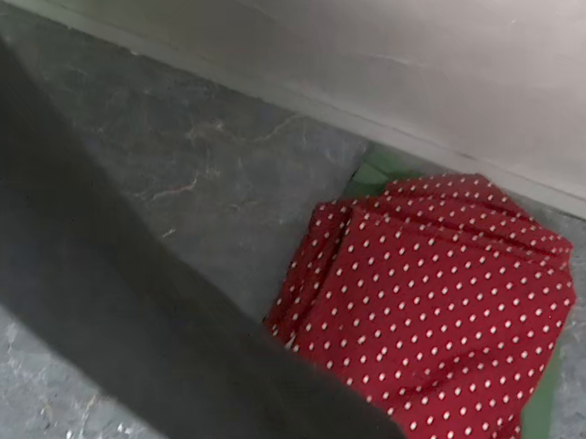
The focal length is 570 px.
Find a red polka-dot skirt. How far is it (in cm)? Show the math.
Location: (426, 299)
Endpoints: (270, 312), (534, 390)
Size in pixels = √((534 - 270)² + (390 - 312)²) = 275 px
Actual size ≈ 19.5 cm
Depth = focal length × actual size / size in pixels = 570 × 19.5 / 275 = 40.4 cm
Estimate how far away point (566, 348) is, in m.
0.49
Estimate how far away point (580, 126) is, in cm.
52.6
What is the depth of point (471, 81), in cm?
51.5
